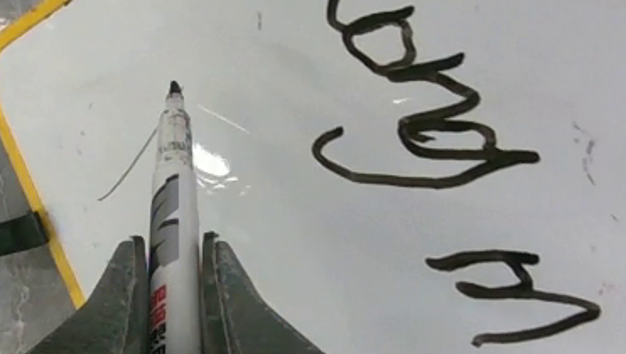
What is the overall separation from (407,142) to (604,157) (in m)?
0.05

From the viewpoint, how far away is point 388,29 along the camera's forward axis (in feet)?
0.67

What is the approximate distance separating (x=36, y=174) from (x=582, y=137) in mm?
184

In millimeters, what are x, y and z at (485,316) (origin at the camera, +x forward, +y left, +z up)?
(213, -46, -38)

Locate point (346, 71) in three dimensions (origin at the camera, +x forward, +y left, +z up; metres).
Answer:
(0.211, -0.009, 0.030)

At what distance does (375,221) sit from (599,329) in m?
0.06

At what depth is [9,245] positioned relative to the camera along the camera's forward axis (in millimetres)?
266

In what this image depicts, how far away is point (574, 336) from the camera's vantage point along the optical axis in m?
0.20

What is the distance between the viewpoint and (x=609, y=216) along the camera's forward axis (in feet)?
0.64

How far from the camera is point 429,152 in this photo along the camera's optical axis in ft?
0.68

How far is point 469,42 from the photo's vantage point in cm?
19.8

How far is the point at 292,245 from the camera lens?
0.754 feet

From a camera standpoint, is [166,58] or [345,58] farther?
[166,58]

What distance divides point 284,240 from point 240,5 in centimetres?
7.3

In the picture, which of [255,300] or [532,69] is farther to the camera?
[532,69]

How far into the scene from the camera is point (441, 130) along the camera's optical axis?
0.21 metres

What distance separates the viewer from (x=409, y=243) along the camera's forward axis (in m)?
0.22

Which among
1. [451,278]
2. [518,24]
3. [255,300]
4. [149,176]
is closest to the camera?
[255,300]

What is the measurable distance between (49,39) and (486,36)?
14.7 cm

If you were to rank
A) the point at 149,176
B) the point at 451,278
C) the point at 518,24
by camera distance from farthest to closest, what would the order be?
the point at 149,176 → the point at 451,278 → the point at 518,24

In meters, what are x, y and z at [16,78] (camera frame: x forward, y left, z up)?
(0.257, 0.110, 0.037)

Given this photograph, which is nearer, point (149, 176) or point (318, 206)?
point (318, 206)

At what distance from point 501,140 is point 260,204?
0.242 feet
